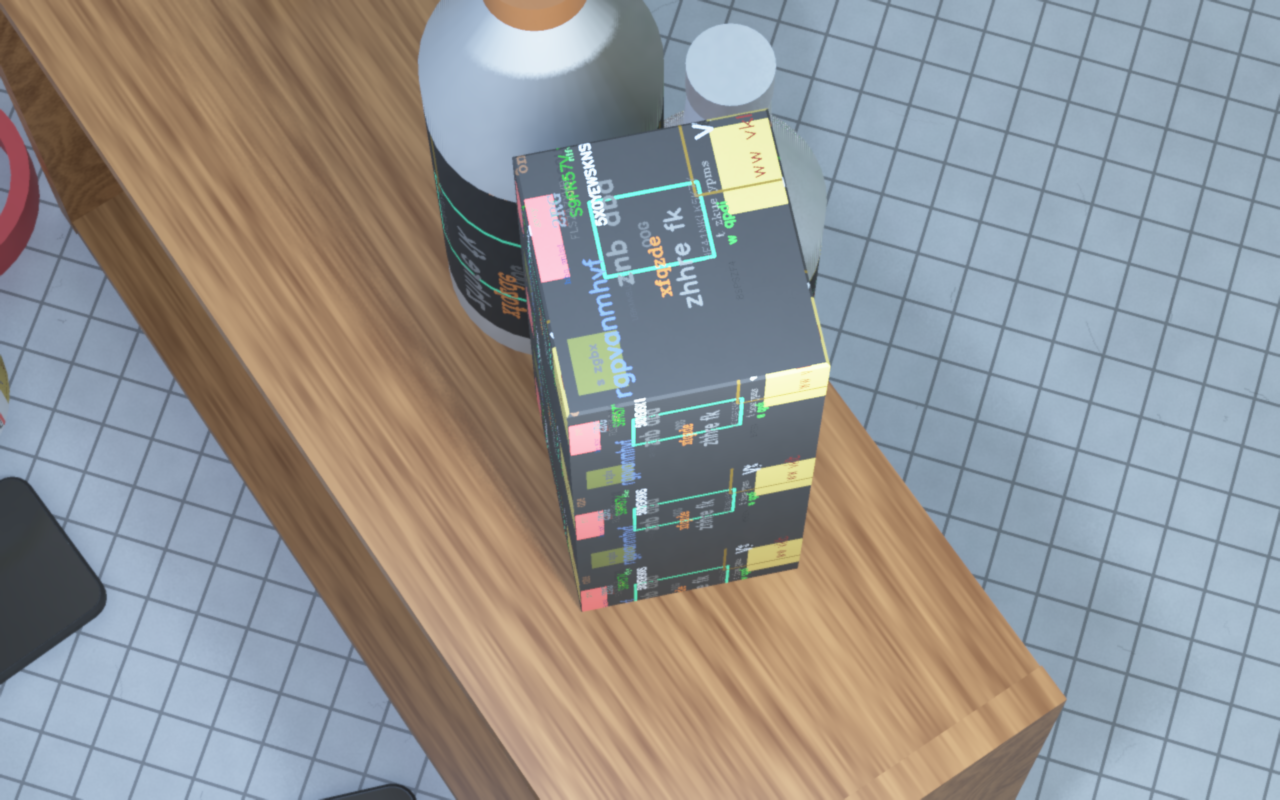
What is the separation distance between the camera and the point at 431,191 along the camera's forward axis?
104.5 centimetres

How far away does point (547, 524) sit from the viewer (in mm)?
1008

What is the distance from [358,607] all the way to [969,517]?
0.255 m

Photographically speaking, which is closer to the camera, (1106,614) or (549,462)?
(549,462)

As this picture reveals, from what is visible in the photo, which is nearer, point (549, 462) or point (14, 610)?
point (549, 462)

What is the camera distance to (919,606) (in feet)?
3.276

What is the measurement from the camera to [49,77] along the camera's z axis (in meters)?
1.064

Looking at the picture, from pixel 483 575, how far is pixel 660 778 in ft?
0.278

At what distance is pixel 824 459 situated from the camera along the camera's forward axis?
101.4 centimetres

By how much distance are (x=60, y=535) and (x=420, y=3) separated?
0.356 meters

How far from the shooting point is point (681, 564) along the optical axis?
970mm

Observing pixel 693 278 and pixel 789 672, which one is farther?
pixel 789 672

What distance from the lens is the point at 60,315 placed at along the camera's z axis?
4.465ft

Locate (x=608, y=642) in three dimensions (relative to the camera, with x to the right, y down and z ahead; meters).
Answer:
(-0.010, 0.075, 0.995)

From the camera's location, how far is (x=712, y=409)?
0.838m

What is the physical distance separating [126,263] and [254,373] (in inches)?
13.66

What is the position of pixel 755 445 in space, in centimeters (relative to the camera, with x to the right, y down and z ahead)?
(3.1, 1.2, 87.5)

